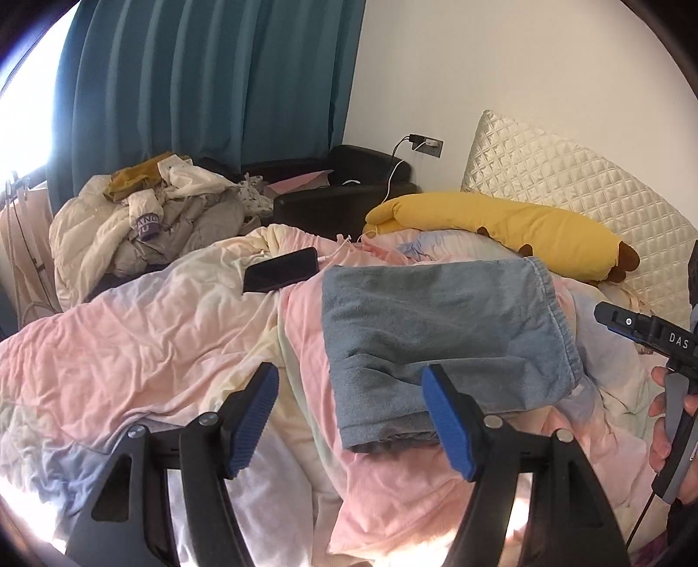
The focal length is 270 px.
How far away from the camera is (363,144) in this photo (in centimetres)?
135.8

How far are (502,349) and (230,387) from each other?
1.162 feet

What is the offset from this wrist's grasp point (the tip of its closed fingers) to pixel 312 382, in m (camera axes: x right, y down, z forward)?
(-0.043, 0.070, 0.186)

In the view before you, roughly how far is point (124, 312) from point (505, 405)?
644 millimetres

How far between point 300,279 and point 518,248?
563 mm

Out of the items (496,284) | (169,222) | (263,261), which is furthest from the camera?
(169,222)

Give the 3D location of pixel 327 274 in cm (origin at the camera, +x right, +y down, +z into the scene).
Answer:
(-2.7, -3.0, 35.9)

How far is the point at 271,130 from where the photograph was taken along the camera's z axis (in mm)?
1260

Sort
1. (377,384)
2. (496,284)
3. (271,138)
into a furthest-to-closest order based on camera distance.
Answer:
1. (271,138)
2. (496,284)
3. (377,384)

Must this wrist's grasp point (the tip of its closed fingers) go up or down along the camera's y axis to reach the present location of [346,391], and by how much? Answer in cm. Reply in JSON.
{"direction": "down", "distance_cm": 5.6}

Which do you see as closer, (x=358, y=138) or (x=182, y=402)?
(x=182, y=402)

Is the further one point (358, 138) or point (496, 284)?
point (358, 138)

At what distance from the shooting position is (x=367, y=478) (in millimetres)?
230

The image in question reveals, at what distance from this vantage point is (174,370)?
345mm

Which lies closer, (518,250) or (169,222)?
(518,250)

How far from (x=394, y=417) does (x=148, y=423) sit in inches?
13.17

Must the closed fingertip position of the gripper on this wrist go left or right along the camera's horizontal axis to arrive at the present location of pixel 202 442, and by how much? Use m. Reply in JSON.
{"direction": "left", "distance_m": 0.045}

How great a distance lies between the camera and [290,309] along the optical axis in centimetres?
41.8

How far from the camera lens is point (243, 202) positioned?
3.483ft

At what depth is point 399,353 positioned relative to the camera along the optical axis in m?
0.297

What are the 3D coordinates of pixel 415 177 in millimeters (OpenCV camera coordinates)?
(326, -585, 1181)

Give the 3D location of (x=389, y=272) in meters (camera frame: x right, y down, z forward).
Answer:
(0.057, -0.034, 0.366)

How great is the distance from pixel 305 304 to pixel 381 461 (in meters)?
0.261

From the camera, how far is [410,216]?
0.832 m

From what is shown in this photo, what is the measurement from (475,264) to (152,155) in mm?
1441

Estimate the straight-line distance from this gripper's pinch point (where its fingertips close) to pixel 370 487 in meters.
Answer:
0.184

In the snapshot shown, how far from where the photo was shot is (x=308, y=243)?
21.69 inches
